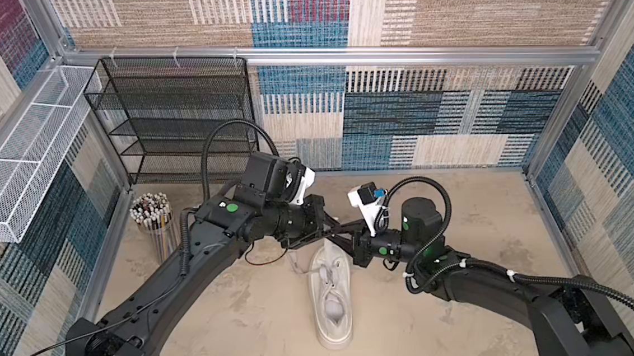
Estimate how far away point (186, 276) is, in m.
0.503
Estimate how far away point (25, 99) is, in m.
0.826
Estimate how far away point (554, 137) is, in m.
1.150
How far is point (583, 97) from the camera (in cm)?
103.1
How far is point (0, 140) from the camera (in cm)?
74.8
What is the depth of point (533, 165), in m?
1.227
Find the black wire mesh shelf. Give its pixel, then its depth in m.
(161, 116), 1.099 m
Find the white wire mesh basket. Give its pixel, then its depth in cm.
(6, 194), 73.0 cm
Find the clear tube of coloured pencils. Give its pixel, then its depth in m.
(147, 209), 0.906 m
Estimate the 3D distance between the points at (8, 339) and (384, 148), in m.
0.975
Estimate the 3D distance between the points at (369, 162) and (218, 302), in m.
0.587
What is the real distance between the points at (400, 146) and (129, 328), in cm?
93.5
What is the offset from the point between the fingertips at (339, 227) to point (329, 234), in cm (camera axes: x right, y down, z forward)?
-2.0, 1.0, -4.2
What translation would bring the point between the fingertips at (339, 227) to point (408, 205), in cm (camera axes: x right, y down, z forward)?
11.6, -4.0, -5.4
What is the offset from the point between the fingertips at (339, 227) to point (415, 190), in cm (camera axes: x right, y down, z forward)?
13.0, -6.6, -4.3
